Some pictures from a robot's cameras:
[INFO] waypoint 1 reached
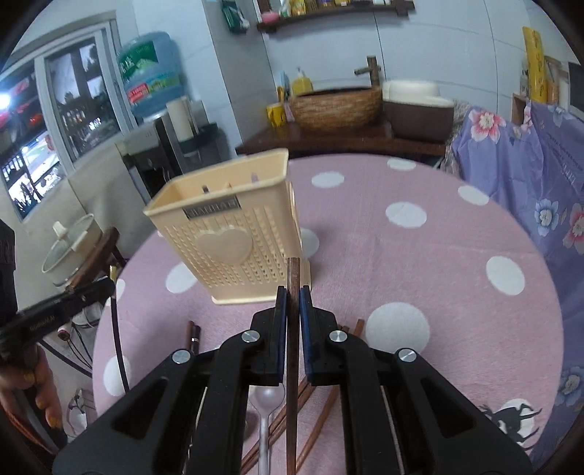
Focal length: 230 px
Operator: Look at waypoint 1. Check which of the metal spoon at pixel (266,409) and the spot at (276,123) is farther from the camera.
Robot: Given the metal spoon at pixel (266,409) and the spot at (276,123), the farther one from the lens is the spot at (276,123).
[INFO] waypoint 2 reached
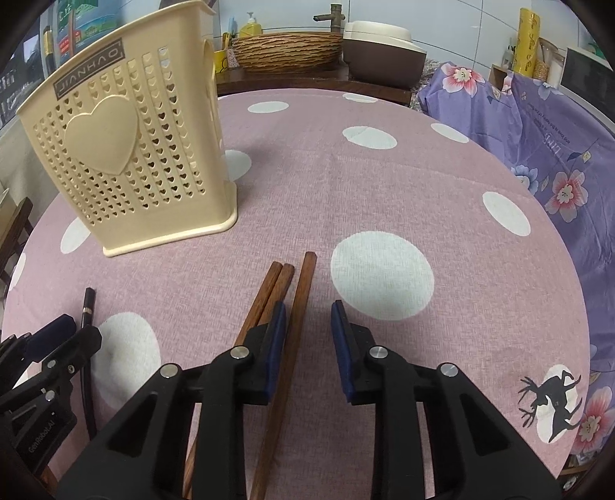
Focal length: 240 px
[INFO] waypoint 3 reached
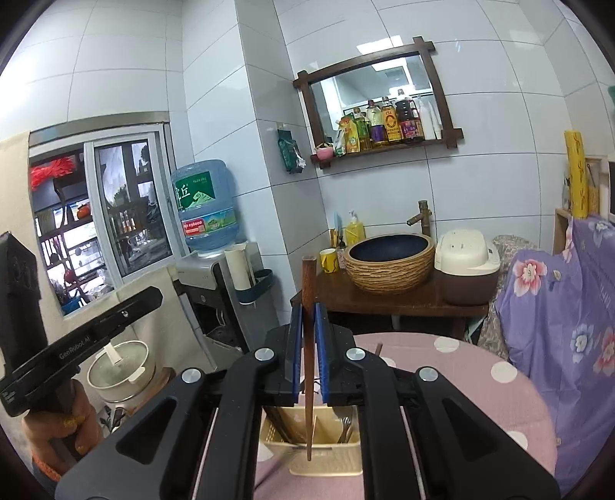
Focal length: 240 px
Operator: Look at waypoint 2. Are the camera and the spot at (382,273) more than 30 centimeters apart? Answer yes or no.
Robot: No.
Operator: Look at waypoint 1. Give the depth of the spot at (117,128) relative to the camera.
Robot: The range from the camera to the spot at (117,128) is 77.0 centimeters.
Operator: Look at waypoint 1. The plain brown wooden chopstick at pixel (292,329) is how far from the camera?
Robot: The camera sees the plain brown wooden chopstick at pixel (292,329) at a depth of 11.4 centimeters.
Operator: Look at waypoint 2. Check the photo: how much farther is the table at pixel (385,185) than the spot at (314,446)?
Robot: Compared with the spot at (314,446), the table at pixel (385,185) is farther from the lens by 12.0 centimeters.
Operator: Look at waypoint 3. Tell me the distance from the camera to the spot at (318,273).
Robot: The distance from the camera to the spot at (318,273) is 122.1 centimeters.
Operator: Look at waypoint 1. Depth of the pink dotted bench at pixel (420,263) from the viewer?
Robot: Measured from the camera, the pink dotted bench at pixel (420,263) is 25.6 centimeters away.
